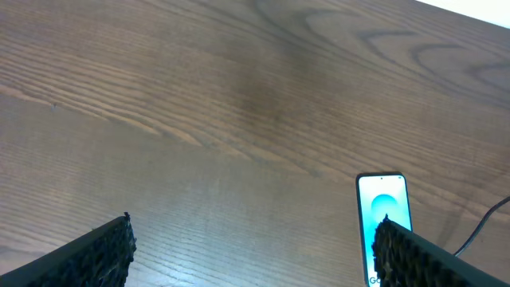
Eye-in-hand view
Can you tell how far the phone is from the camera, in centimeters? Tell me briefly.
38.0 centimeters or so.
Is the phone to the gripper's left or to its right? Answer in a sentence.
For the phone, it's right.
